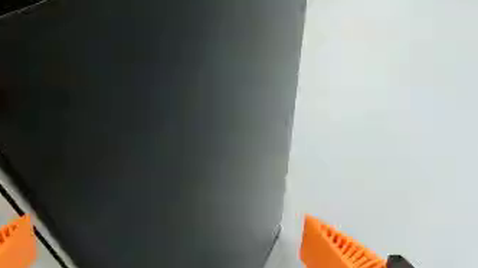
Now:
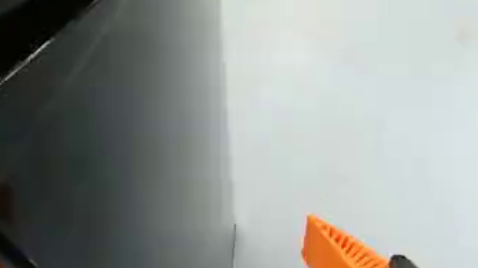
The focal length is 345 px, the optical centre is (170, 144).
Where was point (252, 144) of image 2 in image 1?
[304, 153]
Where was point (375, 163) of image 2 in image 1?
[435, 187]
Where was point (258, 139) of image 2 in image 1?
[311, 148]
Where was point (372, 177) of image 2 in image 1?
[431, 202]
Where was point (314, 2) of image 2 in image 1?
[383, 14]
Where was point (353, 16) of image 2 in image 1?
[425, 33]
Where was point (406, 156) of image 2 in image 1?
[472, 184]
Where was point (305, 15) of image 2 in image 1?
[373, 27]
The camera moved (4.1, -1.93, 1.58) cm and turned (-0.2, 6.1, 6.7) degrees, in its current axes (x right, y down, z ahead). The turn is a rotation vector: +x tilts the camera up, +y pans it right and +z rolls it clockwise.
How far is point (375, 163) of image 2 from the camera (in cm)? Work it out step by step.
In image 1: (435, 187)
Lens distortion: small
With the camera's turn undone = (435, 187) rotated by (0.2, -6.1, -6.7) degrees = (384, 156)
Parallax in x = 384 - 375 = 9 px, too small to triangulate
Depth by eye: about 97.3 cm
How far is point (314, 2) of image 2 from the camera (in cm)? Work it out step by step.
In image 1: (383, 14)
Lens distortion: small
With the camera's turn undone = (383, 14) rotated by (0.2, -6.1, -6.7) degrees = (320, -1)
Parallax in x = 320 - 314 = 6 px, too small to triangulate
Depth by eye: about 169.1 cm
